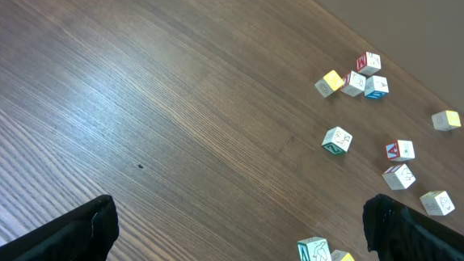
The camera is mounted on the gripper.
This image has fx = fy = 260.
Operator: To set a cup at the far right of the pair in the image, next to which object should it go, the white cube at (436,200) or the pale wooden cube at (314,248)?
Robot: The white cube.
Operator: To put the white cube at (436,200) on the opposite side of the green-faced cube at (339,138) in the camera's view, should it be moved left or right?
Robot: Left.
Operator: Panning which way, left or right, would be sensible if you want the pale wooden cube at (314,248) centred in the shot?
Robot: Right.
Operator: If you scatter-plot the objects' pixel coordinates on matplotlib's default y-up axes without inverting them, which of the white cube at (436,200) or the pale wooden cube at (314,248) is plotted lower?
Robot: The white cube.
